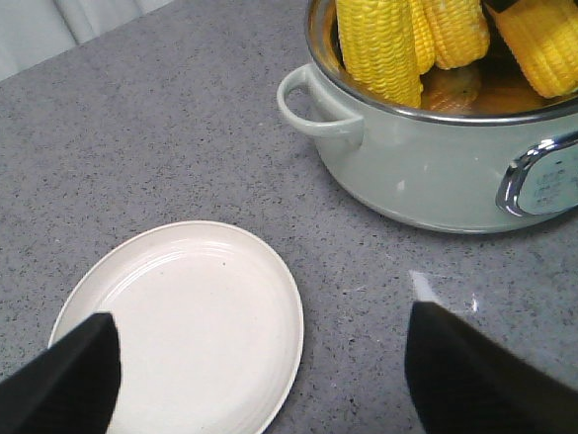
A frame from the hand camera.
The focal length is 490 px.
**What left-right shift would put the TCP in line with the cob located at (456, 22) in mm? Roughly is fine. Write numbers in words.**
right by one hundred fifty-two millimetres

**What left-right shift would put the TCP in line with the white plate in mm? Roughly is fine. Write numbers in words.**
left by forty-four millimetres

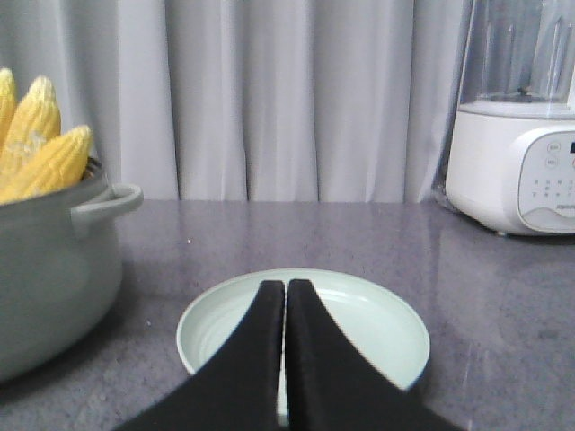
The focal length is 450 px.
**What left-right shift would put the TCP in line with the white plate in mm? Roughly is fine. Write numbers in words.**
right by eighty-four millimetres

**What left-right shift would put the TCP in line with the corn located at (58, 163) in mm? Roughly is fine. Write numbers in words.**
left by one hundred ninety-six millimetres

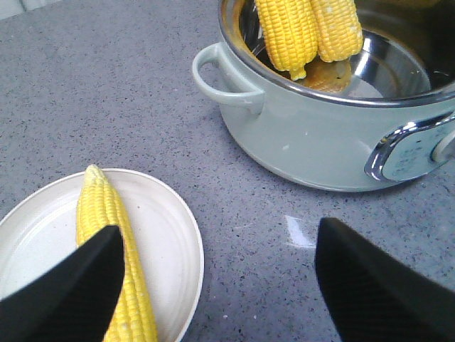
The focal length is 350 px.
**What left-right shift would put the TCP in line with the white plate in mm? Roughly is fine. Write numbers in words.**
left by one hundred sixty-seven millimetres

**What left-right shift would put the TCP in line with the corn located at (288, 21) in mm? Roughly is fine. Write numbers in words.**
right by sixty-nine millimetres

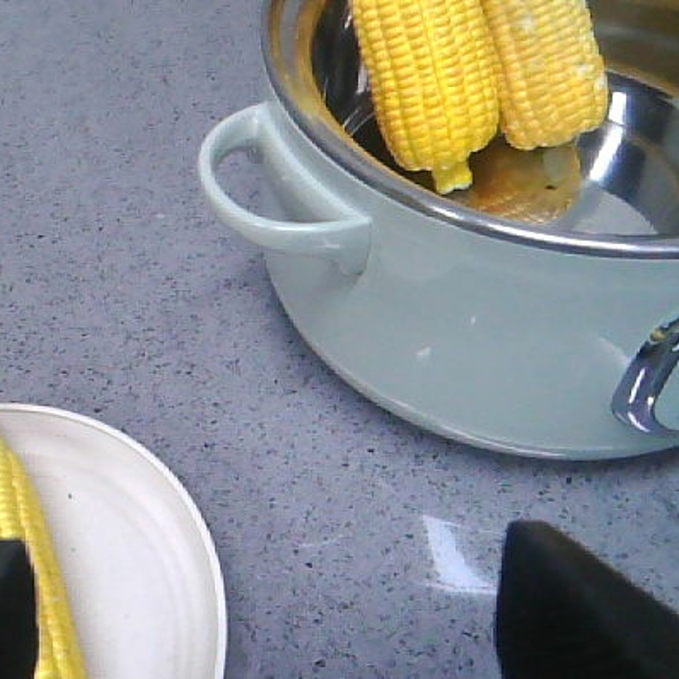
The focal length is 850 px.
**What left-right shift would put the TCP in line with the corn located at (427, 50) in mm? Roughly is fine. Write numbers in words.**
right by sixty-seven millimetres

